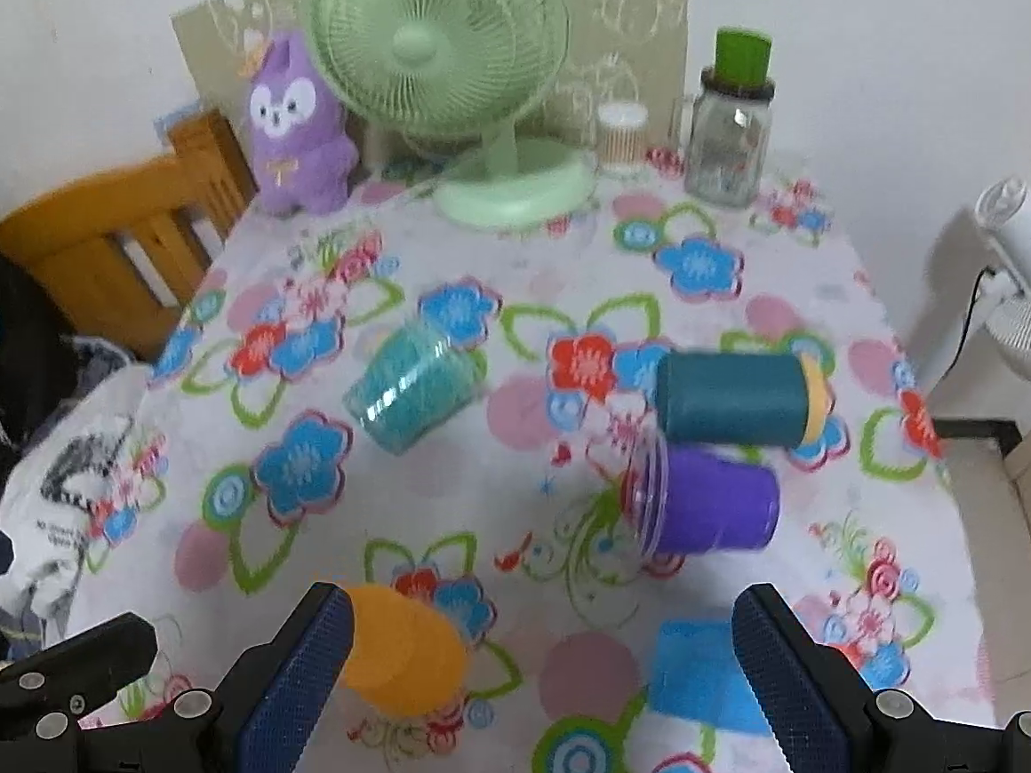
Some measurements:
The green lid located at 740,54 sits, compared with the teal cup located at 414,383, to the right in the photo.
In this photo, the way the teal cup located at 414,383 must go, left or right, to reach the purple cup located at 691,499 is right.
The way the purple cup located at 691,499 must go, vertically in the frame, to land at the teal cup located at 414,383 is up.
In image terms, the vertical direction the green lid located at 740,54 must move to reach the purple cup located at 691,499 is down.
